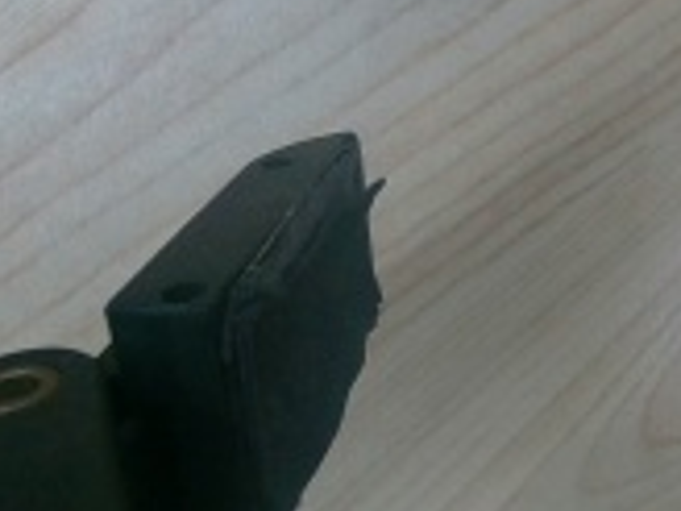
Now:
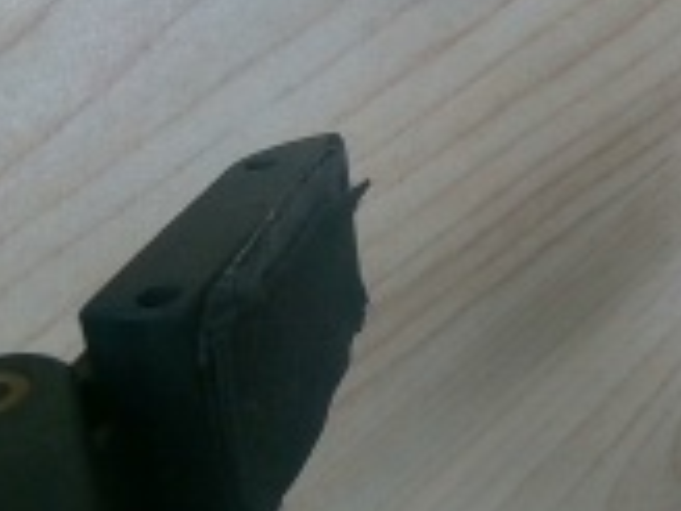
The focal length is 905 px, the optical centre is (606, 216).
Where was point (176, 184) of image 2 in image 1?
[193, 165]
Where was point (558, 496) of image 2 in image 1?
[537, 461]
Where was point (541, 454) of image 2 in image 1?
[522, 422]
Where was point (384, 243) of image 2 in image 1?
[381, 222]
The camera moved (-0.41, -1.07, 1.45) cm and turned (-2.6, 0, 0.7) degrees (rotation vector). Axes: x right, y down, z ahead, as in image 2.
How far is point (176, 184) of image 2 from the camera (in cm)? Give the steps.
In image 1: (193, 165)
Lens distortion: small
Corrected for the turn = (193, 165) rotated by (2.6, 0, -0.7) degrees = (191, 129)
Shift in y = 129 - 184 = -55 px
Pixels from centre = 129 - 216 = -87 px
Depth = (focal length × move down - pixels from centre × move ahead) / shift = (905 × (-1.07) - (-87) × 1.45) / (-55) = (-968.35 - (-126.15)) / (-55) = -842.2 / (-55) = 15.3 cm
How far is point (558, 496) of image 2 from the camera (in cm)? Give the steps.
In image 1: (537, 461)
Lens distortion: small
Corrected for the turn = (537, 461) rotated by (2.6, 0, -0.7) degrees = (540, 418)
Shift in y = 418 - 496 = -78 px
Pixels from centre = 418 - 216 = 202 px
Depth = (focal length × move down - pixels from centre × move ahead) / shift = (905 × (-1.07) - 202 × 1.45) / (-78) = (-968.35 - 292.9) / (-78) = -1261.25 / (-78) = 16.2 cm
